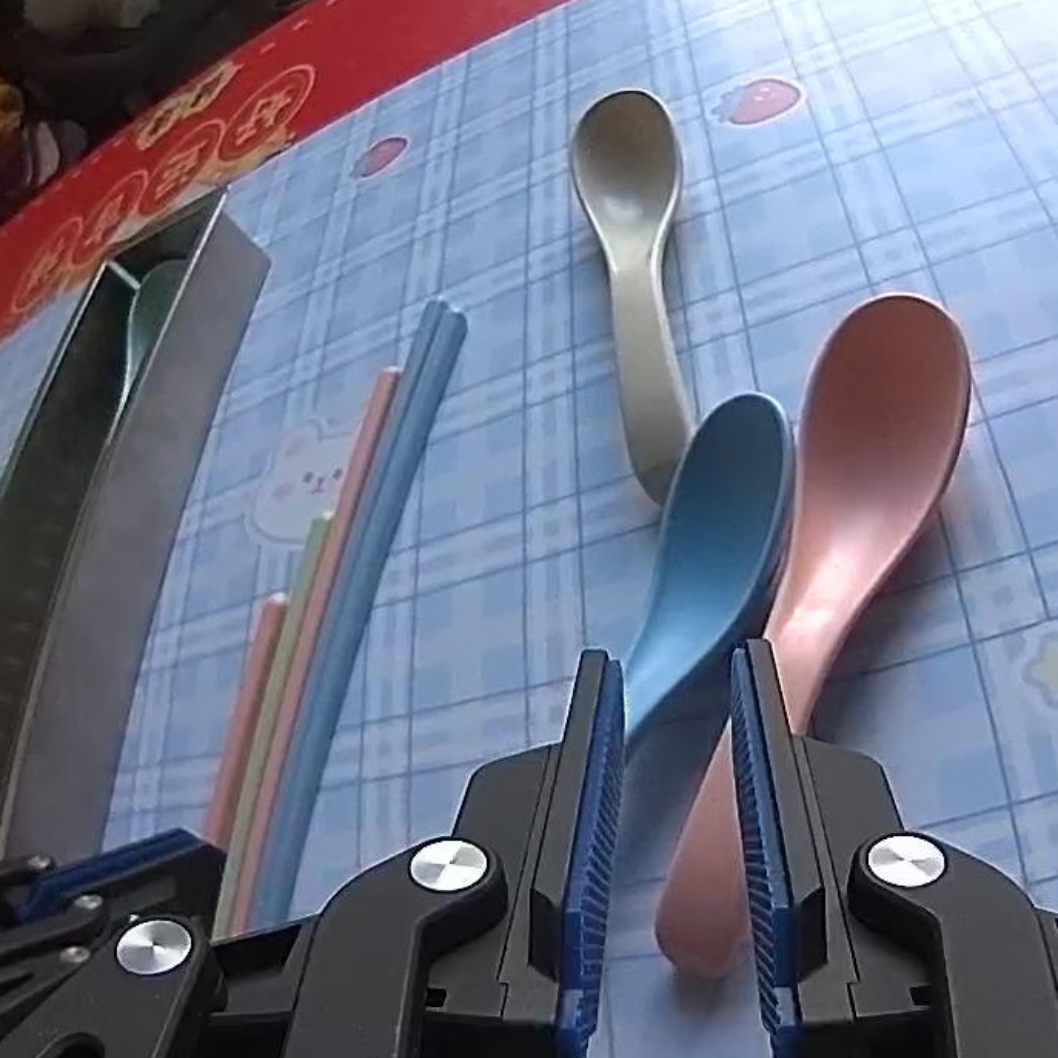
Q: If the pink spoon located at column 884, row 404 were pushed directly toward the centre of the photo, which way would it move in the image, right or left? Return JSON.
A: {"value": "left"}
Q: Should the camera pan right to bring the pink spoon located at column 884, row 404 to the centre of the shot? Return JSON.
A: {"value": "yes"}
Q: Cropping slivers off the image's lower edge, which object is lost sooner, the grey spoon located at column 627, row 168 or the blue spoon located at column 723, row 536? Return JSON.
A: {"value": "the blue spoon"}
